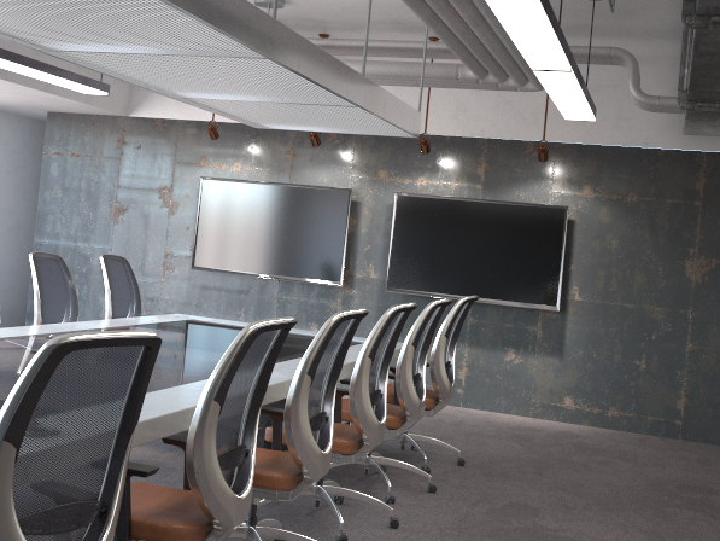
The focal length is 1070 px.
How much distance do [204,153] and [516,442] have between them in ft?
14.6

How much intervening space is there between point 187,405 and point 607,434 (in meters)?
6.17

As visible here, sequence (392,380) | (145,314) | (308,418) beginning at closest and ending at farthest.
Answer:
1. (308,418)
2. (392,380)
3. (145,314)

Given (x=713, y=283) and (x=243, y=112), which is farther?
(x=713, y=283)

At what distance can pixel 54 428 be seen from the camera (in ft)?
8.92

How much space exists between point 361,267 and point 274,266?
0.87m

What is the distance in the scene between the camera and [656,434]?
384 inches

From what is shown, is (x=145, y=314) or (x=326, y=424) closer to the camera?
(x=326, y=424)

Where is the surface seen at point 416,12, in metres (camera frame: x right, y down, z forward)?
(0.33, -1.49, 6.17)

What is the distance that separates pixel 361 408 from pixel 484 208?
16.4 ft

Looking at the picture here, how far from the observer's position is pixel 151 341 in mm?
2735

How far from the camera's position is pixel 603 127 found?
987 centimetres

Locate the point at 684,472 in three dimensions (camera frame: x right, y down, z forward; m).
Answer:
(2.36, 1.47, 8.12)

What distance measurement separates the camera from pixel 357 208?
1049cm

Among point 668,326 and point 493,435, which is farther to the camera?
point 668,326

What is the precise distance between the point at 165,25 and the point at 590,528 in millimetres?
3585

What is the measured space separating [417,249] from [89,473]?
7471 mm

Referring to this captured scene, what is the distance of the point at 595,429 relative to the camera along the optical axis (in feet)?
32.1

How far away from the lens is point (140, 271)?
11.1m

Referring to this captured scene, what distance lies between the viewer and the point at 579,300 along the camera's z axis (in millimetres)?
9925

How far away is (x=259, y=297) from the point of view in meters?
10.8

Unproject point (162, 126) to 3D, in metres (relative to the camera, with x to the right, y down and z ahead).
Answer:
(-2.08, -1.51, 11.06)

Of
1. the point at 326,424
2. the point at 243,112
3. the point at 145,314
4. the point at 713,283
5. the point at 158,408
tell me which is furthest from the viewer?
the point at 145,314
